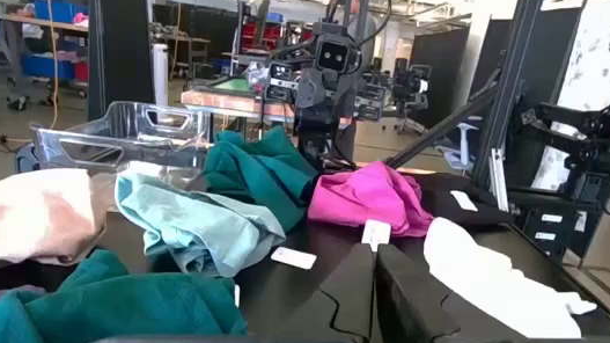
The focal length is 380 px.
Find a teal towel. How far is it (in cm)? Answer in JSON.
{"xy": [259, 172], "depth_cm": 55.2}
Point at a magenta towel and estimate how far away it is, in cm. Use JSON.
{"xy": [367, 194], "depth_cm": 57.8}
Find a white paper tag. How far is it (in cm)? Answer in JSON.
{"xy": [287, 256], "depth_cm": 45.5}
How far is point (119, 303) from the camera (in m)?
0.258
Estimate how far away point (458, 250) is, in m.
0.429
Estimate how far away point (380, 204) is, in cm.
56.7
